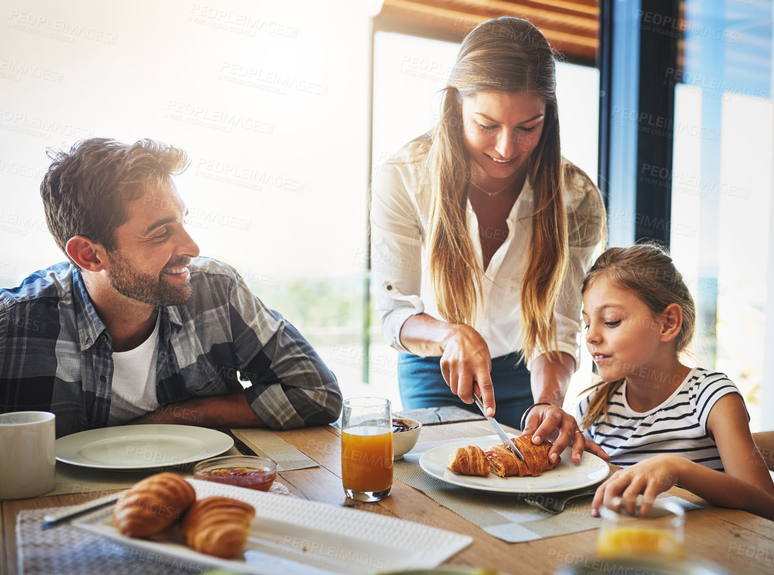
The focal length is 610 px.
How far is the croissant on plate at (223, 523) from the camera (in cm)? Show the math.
Edge pixels: (185, 515), (248, 535)
Real size: about 7.9 cm
Size in the image = sqrt((248 - 185)^2 + (535 - 515)^2) = 66 px
Distance from the camera = focal length * real size / size in the image = 610 * 7.9 / 66 = 73.0 cm
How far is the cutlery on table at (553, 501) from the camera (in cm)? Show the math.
Edge pixels: (520, 497), (596, 489)
Real size: about 12.2 cm
Size in the image = sqrt((596 - 520)^2 + (497 - 489)^2) = 76 px
Distance from the camera = focal length * real size / size in the image = 610 * 12.2 / 76 = 97.9 cm
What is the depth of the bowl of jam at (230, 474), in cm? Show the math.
Edge pixels: (197, 463), (275, 478)
Real size: about 12.6 cm
Size in the image = sqrt((275 - 197)^2 + (478 - 463)^2) = 79 px
Distance from the camera = focal length * real size / size in the image = 610 * 12.6 / 79 = 97.3 cm
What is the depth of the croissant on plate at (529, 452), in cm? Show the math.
Edge pixels: (490, 468), (551, 446)
Real size: about 11.7 cm
Size in the image = sqrt((551 - 490)^2 + (468 - 446)^2) = 65 px
Distance from the camera = focal length * real size / size in the image = 610 * 11.7 / 65 = 109.8 cm
